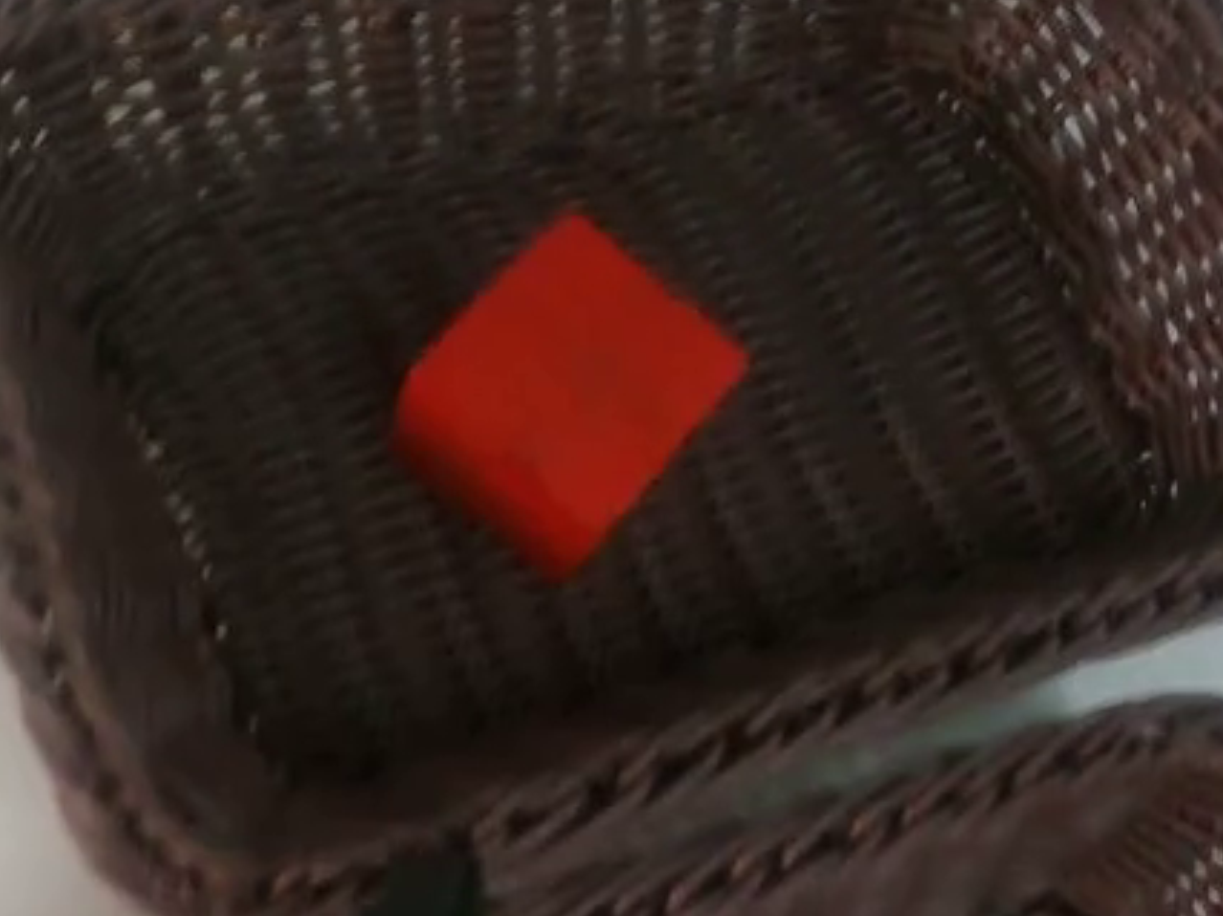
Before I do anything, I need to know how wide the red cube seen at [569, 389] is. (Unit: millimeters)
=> 49
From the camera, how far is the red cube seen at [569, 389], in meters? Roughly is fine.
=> 0.34
